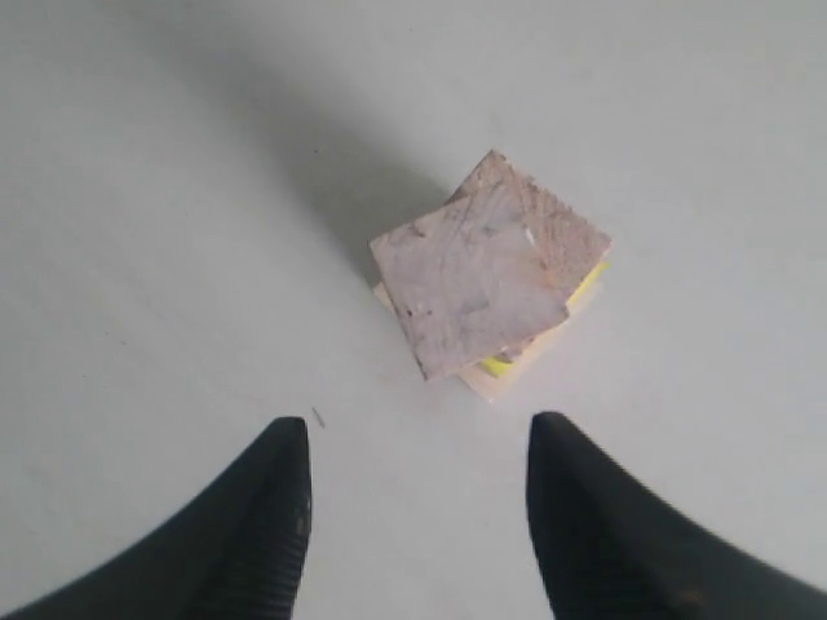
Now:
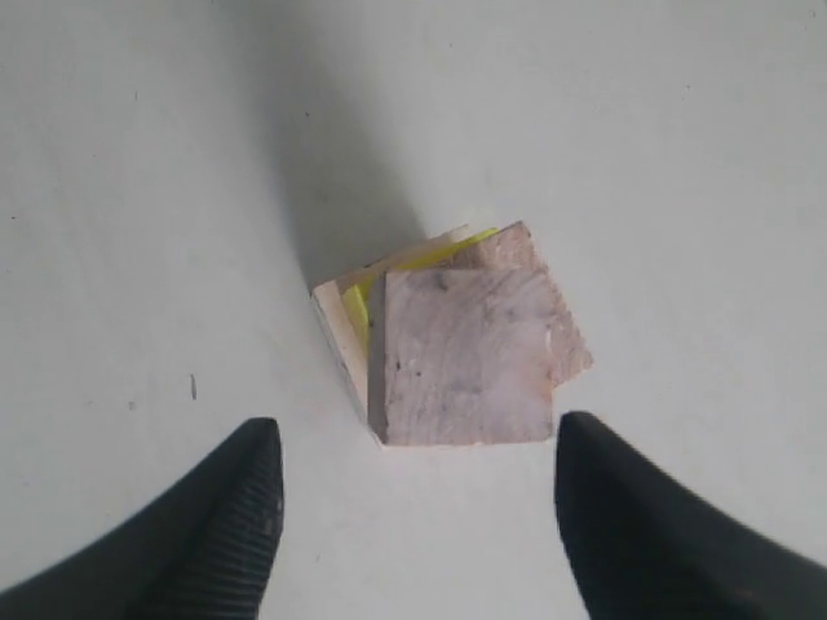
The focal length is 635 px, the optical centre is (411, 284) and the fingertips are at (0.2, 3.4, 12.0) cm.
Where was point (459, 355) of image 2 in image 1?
[457, 282]
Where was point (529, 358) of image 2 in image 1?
[519, 259]
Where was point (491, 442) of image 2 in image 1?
[515, 342]
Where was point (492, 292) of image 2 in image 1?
[464, 219]
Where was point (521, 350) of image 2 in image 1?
[510, 256]
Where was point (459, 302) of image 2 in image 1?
[439, 240]
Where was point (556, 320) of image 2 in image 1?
[552, 219]
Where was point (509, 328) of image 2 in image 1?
[492, 242]
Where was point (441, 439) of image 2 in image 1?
[470, 358]
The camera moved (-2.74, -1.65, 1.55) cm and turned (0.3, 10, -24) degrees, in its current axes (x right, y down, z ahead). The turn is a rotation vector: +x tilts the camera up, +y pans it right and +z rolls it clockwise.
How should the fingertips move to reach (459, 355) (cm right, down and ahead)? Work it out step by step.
Same point in image 1: (457, 282)
Lens distortion: small
Without the rotation = (457, 282) rotated by (-0.3, -10, 24) degrees = (345, 281)
Disparity in x = 345 - 459 = -114 px
Pixels from centre = 345 - 411 = -66 px
Depth = (focal length * move right - pixels from centre * move ahead) / disparity = (635 * (-2.74) - (-66) * 1.55) / (-114) = (-1739.9 - (-102.3)) / (-114) = -1637.6 / (-114) = 14.4 cm
Right of the camera = (x - centre x) * depth / focal length = (459 - 411) * 14.4 / 635 = 1.1 cm
Down from the camera = (y - centre y) * depth / focal length = (355 - 284) * 14.4 / 635 = 1.6 cm
Offset = (right, down, depth) - fingertips = (1.1, 1.6, 14.4) - (0.2, 3.4, 12.0) = (0.9, -1.8, 2.4) cm
Between the fingers? no
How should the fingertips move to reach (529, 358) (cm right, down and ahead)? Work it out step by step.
Same point in image 1: (519, 259)
Lens distortion: small
Without the rotation = (519, 259) rotated by (-0.3, -10, 24) degrees = (410, 285)
Disparity in x = 410 - 529 = -119 px
Pixels from centre = 410 - 411 = -1 px
Depth = (focal length * move right - pixels from centre * move ahead) / disparity = (635 * (-2.74) - (-1) * 1.55) / (-119) = (-1739.9 - (-1.55)) / (-119) = -1738.35 / (-119) = 14.6 cm
Right of the camera = (x - centre x) * depth / focal length = (529 - 411) * 14.6 / 635 = 2.7 cm
Down from the camera = (y - centre y) * depth / focal length = (358 - 284) * 14.6 / 635 = 1.7 cm
Offset = (right, down, depth) - fingertips = (2.7, 1.7, 14.6) - (0.2, 3.4, 12.0) = (2.5, -1.7, 2.6) cm
Between the fingers? no
